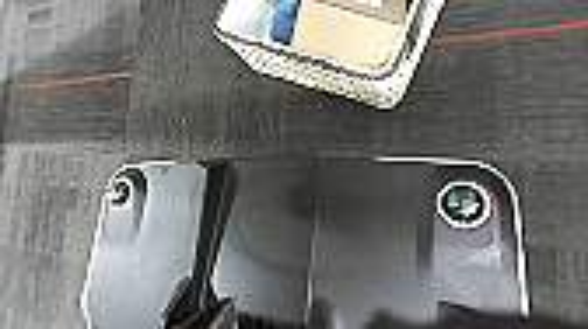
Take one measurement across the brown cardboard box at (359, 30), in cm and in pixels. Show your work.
Actual size: about 16.3 cm
Endpoints: (297, 17), (396, 39)
Size in the image = sqrt((396 - 297)^2 + (39 - 17)^2) = 101 px
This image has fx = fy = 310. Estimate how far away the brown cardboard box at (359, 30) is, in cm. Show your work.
Depth = focal length * actual size / size in the image = 310 * 16.3 / 101 = 50.0 cm
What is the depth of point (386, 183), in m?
0.406
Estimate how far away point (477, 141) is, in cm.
58.7
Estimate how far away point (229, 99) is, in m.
0.812
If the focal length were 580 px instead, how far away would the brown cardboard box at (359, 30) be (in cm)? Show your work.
Depth = focal length * actual size / size in the image = 580 * 16.3 / 101 = 93.6 cm
